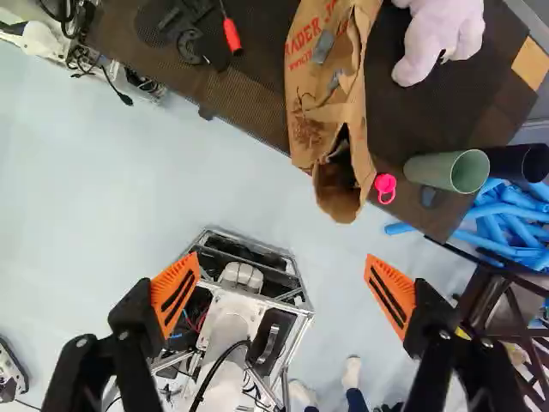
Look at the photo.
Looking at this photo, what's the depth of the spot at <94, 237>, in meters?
Approximately 1.175 m.
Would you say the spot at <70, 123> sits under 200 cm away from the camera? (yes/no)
Yes.
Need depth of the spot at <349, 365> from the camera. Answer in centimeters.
Approximately 153.1 cm.
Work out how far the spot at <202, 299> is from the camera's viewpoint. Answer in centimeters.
Approximately 79.6 cm.
